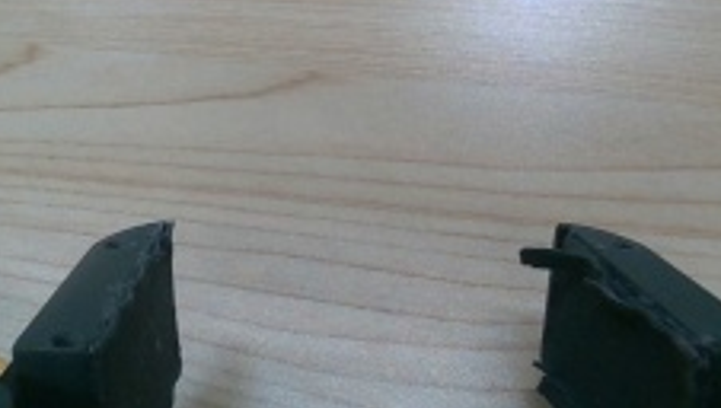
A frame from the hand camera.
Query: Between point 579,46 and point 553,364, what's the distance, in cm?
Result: The distance is about 7.6 cm.
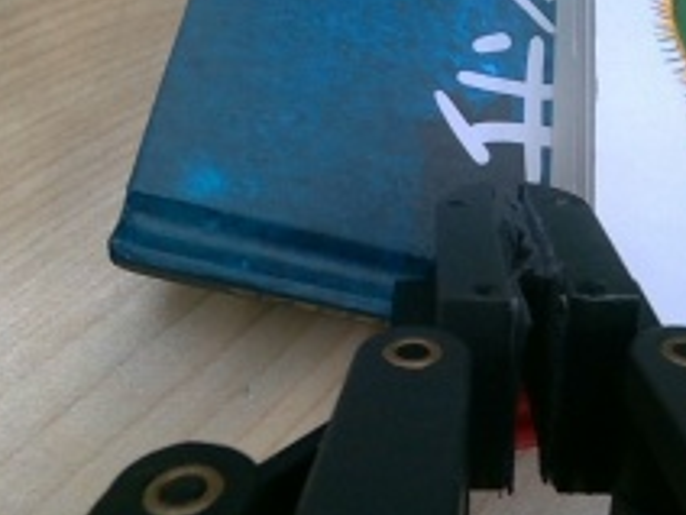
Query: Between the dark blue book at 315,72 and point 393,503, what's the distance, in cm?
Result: The distance is about 8.1 cm.
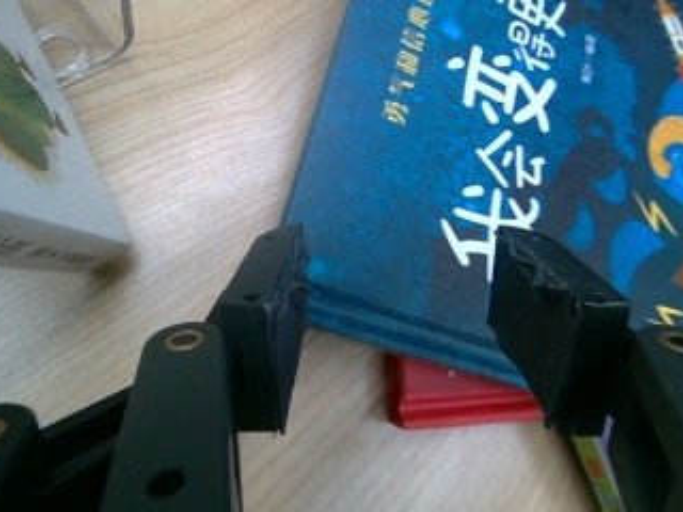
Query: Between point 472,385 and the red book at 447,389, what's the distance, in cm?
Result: The distance is about 1.0 cm.
